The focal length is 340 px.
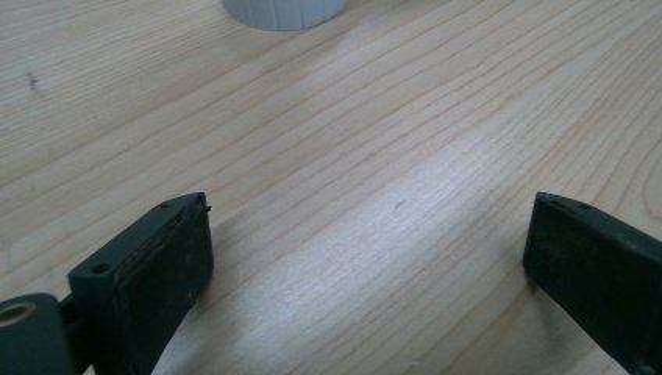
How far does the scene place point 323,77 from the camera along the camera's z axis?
0.428 feet

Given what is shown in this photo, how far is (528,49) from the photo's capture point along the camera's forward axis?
0.136 metres

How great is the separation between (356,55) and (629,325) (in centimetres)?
11.6

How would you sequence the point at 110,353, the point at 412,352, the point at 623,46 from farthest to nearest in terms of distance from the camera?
the point at 623,46 → the point at 412,352 → the point at 110,353

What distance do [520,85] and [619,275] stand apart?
88 millimetres

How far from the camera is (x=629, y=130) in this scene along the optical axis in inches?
4.62

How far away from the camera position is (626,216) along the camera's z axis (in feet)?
0.337

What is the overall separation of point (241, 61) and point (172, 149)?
0.149 feet

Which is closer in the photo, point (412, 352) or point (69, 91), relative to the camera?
point (412, 352)

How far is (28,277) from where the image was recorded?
0.314 ft

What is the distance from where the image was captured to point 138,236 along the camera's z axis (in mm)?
64

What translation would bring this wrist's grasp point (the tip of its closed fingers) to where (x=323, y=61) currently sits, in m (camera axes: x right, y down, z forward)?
(-0.013, -0.057, 0.021)

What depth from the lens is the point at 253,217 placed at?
10.4 centimetres

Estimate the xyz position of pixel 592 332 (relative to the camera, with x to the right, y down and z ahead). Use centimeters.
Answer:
(5.3, 2.9, 6.8)

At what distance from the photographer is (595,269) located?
66 millimetres

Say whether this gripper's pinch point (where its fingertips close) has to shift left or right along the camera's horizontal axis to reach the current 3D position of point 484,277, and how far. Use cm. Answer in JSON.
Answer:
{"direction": "right", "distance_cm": 3.4}

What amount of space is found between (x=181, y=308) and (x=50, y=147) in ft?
0.288

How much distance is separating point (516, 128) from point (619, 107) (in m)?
0.041

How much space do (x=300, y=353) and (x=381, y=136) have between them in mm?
72

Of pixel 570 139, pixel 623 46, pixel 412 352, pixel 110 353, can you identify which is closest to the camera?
pixel 110 353

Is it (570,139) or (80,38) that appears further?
(80,38)

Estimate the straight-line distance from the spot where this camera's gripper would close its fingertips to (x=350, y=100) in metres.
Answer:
0.041

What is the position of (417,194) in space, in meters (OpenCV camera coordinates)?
(0.027, 0.002, 0.107)

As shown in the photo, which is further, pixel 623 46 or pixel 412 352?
pixel 623 46

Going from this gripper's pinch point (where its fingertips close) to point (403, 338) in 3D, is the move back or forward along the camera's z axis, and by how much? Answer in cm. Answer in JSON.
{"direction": "back", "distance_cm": 2.6}

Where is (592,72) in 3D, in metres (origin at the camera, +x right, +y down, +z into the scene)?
(0.101, -0.045, 0.130)

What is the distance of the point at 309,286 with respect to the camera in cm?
9.4
